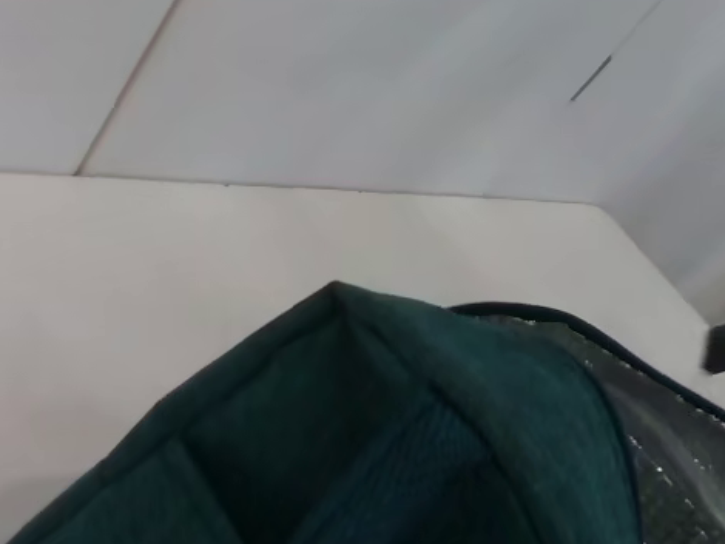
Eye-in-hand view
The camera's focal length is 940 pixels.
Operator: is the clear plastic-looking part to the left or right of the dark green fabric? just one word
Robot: right
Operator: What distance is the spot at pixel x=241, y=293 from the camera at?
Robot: 19.7 inches
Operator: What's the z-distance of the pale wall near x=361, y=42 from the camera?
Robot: 20.5 inches
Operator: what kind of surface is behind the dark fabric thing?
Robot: a plain off-white surface
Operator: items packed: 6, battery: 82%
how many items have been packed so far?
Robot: 6 items have been packed so far.
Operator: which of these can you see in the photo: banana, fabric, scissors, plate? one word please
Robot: fabric
